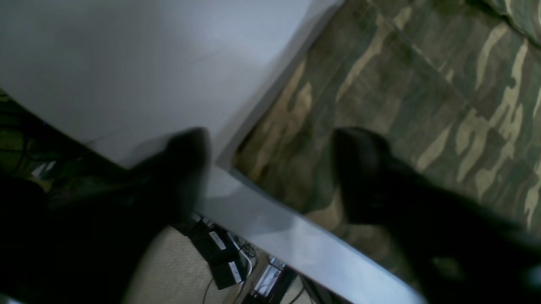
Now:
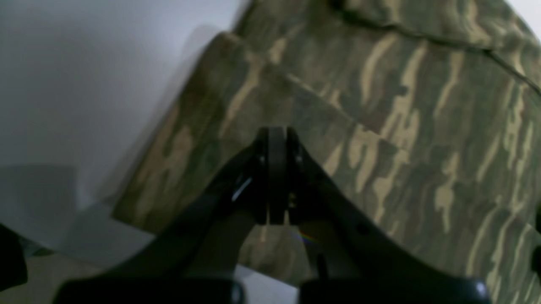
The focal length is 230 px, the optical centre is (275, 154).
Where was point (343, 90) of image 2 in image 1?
[458, 71]
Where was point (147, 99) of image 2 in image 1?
[275, 50]
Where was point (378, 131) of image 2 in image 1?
[488, 119]
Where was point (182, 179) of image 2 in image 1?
[300, 137]
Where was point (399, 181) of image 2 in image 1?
[500, 176]
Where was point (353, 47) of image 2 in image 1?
[472, 27]
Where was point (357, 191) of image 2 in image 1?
[458, 179]
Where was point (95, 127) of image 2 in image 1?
[225, 71]
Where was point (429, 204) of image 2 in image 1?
[525, 206]
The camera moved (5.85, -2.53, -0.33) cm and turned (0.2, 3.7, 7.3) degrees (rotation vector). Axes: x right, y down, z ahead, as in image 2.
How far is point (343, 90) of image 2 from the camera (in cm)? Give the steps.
Match in image 1: (458, 71)
Lens distortion: small
With the camera's turn undone = (458, 71) rotated by (-0.2, -3.7, -7.3) degrees = (424, 55)
Parallax in x = 424 - 343 = 81 px
Pixels from centre = 424 - 275 = 149 px
Depth = (focal length · move right - pixels from centre · move ahead) / parallax = (230 · 5.85 - 149 · (-0.33)) / 81 = (1345.5 - (-49.17)) / 81 = 1394.67 / 81 = 17.2 cm
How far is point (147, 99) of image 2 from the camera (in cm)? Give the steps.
Match in image 1: (275, 50)
Lens distortion: small
With the camera's turn undone = (275, 50) rotated by (-0.2, -3.7, -7.3) degrees = (247, 52)
Parallax in x = 247 - 147 = 100 px
Pixels from centre = 247 - 275 = -28 px
Depth = (focal length · move right - pixels from centre · move ahead) / parallax = (230 · 5.85 - (-28) · (-0.33)) / 100 = (1345.5 - 9.24) / 100 = 1336.26 / 100 = 13.4 cm
